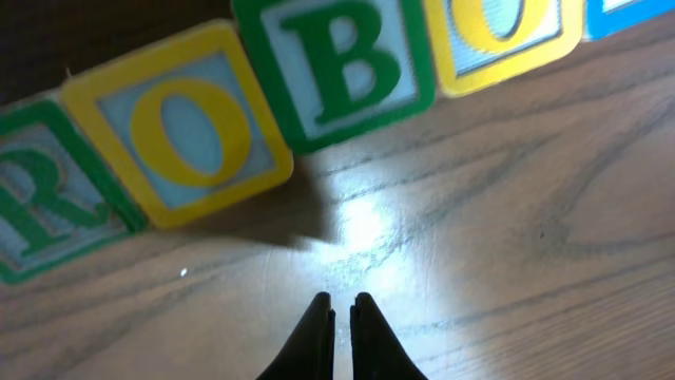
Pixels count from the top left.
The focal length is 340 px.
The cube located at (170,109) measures 0.029 m across.
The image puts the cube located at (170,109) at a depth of 0.058 m.
